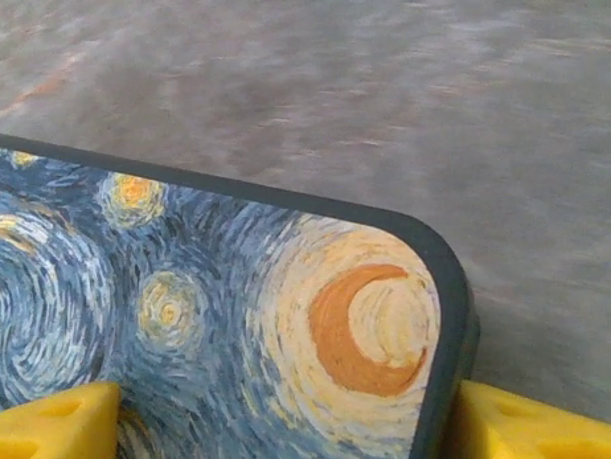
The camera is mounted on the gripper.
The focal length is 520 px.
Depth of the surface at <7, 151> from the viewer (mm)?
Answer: 119
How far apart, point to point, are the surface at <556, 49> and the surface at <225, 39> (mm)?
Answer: 119
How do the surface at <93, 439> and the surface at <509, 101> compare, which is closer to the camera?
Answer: surface at <93, 439>
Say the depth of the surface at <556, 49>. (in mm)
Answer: 154
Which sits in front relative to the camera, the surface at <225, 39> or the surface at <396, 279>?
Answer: surface at <396, 279>
